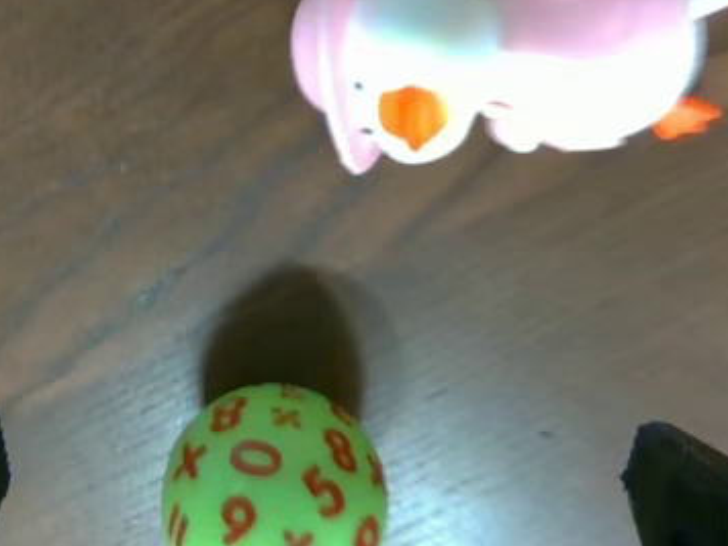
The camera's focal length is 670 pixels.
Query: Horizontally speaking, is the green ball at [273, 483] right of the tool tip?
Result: No
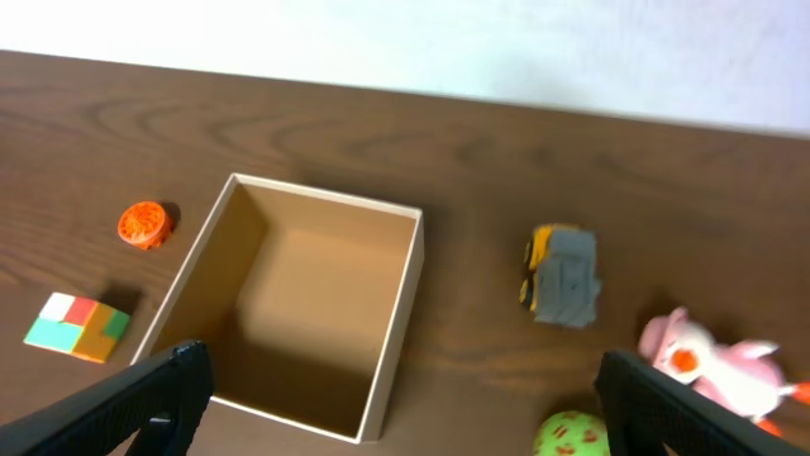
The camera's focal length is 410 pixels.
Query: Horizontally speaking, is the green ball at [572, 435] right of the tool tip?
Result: Yes
